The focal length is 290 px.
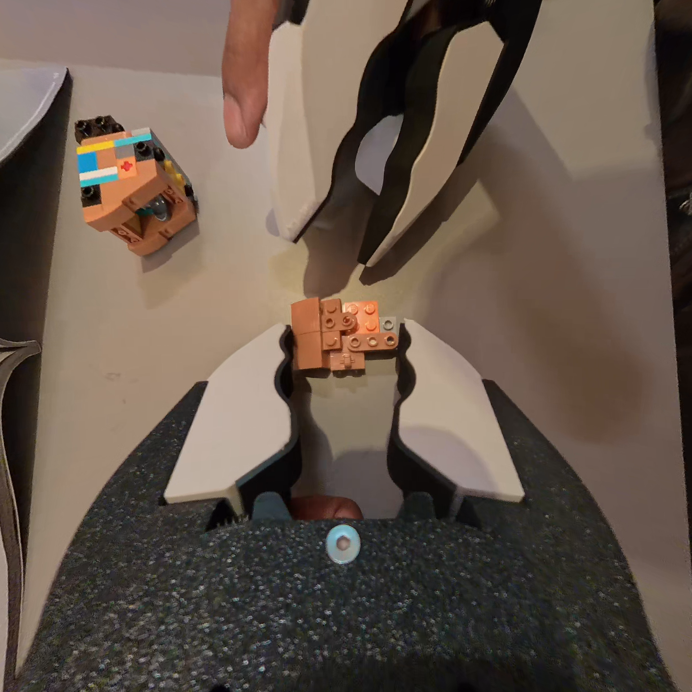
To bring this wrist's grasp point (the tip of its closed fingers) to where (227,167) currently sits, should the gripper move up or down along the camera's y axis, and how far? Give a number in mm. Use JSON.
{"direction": "up", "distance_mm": 90}

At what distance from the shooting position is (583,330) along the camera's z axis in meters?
0.14

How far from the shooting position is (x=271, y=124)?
0.09 m

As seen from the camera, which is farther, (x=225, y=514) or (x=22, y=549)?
(x=22, y=549)

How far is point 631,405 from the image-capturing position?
140 mm

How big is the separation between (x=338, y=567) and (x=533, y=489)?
0.04 m

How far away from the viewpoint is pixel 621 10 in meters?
0.17

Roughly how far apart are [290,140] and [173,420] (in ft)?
0.29

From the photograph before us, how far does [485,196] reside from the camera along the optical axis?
15.7 centimetres

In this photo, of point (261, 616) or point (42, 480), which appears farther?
point (42, 480)

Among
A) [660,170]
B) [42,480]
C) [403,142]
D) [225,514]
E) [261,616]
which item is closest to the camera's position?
[261,616]

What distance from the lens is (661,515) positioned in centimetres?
13.2

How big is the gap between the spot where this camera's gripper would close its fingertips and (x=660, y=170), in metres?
0.19

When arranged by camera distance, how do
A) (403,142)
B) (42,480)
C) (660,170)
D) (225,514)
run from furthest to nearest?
1. (660,170)
2. (42,480)
3. (403,142)
4. (225,514)

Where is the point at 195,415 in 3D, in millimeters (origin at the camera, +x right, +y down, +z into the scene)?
(-42, 19, 80)

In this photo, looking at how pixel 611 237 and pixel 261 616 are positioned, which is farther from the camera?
pixel 611 237

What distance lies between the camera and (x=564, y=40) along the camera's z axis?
17.0 cm

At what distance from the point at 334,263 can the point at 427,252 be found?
0.05 meters

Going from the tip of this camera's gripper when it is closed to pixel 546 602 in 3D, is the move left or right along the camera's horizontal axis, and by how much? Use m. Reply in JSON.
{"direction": "right", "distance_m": 0.030}

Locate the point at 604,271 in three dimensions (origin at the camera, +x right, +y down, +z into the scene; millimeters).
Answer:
(133, -39, 150)

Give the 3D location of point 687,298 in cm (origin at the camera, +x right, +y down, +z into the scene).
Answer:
(17.0, -2.3, 14.5)

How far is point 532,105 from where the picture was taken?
16.4 centimetres

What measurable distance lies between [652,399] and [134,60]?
336mm

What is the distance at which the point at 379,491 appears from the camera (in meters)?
0.14

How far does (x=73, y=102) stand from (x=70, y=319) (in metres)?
0.13

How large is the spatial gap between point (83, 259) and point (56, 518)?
0.13 meters

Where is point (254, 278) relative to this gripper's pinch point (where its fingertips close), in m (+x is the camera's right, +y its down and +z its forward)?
(-0.047, -0.026, 0.007)
